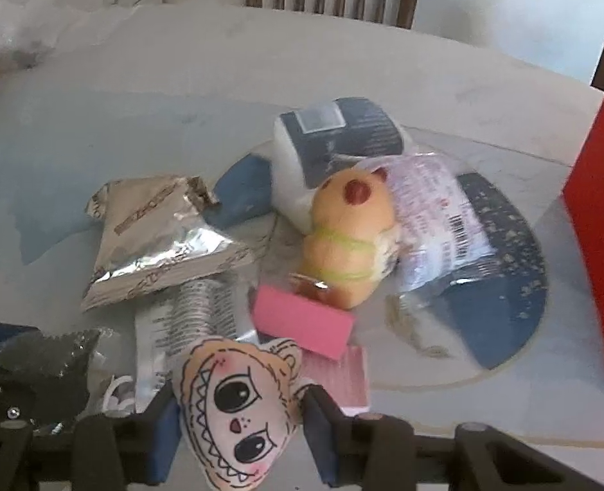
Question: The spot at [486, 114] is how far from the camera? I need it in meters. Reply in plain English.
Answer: The estimated depth of the spot at [486, 114] from the camera is 0.476 m.

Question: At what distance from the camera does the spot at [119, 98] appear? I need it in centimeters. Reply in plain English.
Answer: The spot at [119, 98] sits 43.1 cm from the camera.

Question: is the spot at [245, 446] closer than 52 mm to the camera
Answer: No.

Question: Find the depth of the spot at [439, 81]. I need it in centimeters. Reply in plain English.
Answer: The camera is separated from the spot at [439, 81] by 52.0 cm.

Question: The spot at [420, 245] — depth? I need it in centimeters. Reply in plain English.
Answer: From where the picture was taken, the spot at [420, 245] is about 26.6 cm away.

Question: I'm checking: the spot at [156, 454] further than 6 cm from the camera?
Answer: Yes.

